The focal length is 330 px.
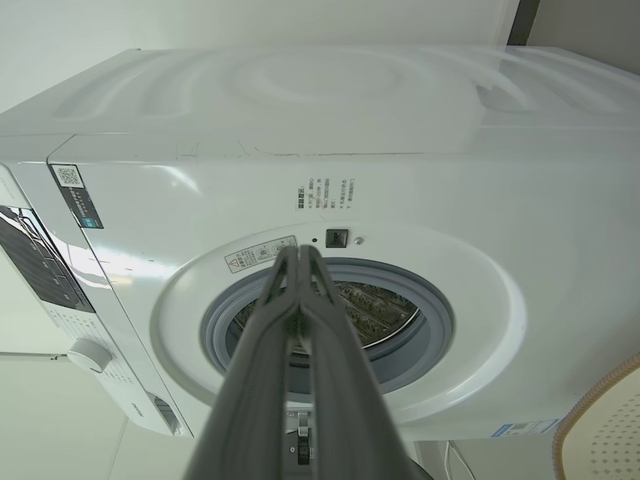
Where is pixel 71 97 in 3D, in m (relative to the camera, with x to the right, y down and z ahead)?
(-0.303, -0.174, 0.369)

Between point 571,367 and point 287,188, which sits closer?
point 287,188

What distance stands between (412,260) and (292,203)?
155 mm

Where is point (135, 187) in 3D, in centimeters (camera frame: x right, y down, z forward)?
(-15.3, -4.4, 26.1)

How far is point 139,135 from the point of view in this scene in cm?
28.1

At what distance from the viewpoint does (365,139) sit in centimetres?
27.6

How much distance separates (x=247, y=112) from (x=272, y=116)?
0.030 meters

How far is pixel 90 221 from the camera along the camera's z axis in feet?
0.925

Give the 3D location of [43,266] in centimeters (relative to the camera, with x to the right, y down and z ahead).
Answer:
(-29.7, 2.8, 32.7)

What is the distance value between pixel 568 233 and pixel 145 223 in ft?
1.280

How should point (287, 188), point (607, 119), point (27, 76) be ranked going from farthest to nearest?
point (27, 76), point (607, 119), point (287, 188)

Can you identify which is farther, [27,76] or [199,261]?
[27,76]

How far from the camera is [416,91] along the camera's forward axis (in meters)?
0.393

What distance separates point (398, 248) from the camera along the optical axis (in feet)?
1.130

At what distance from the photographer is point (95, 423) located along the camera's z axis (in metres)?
1.127

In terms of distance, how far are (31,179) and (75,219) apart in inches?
1.82

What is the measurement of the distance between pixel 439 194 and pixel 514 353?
29.7 centimetres

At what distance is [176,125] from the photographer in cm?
30.0

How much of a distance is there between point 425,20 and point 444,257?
613 mm

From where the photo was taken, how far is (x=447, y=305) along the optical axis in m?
0.414

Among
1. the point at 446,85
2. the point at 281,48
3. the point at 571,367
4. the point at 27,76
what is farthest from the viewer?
the point at 27,76

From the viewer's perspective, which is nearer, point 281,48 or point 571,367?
point 571,367

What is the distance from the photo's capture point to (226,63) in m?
0.510
